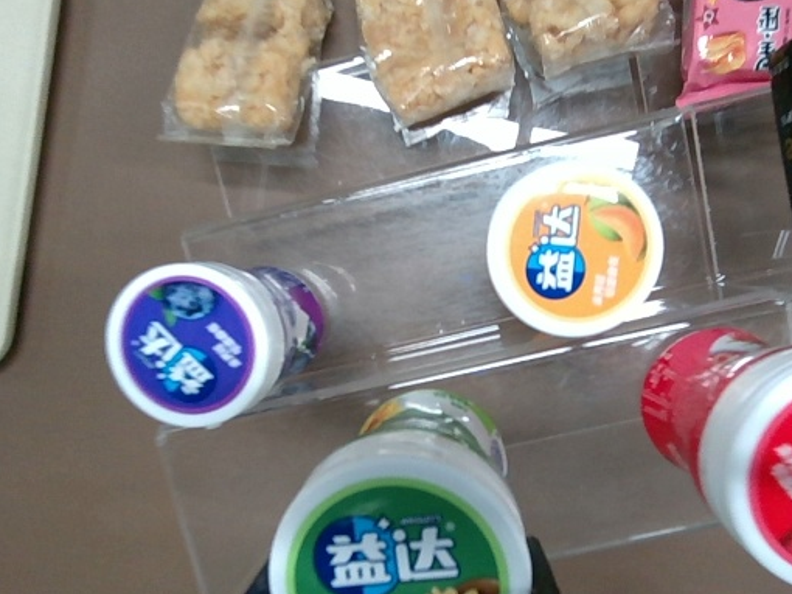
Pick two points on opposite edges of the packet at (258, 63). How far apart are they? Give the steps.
Physical span ≈ 6.5 cm
Edge pixels: (187, 43), (311, 78)
Span in the image = √((311 − 187)² + (78 − 43)²) = 129 px
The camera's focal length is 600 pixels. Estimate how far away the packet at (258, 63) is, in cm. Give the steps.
Depth = focal length × physical span ÷ span in the image = 600 × 6.5 ÷ 129 = 30.2 cm
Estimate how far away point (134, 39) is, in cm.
34.7
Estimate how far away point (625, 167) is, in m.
0.336
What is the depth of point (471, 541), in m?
0.119
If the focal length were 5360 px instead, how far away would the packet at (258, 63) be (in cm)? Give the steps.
Depth = focal length × physical span ÷ span in the image = 5360 × 6.5 ÷ 129 = 270.1 cm
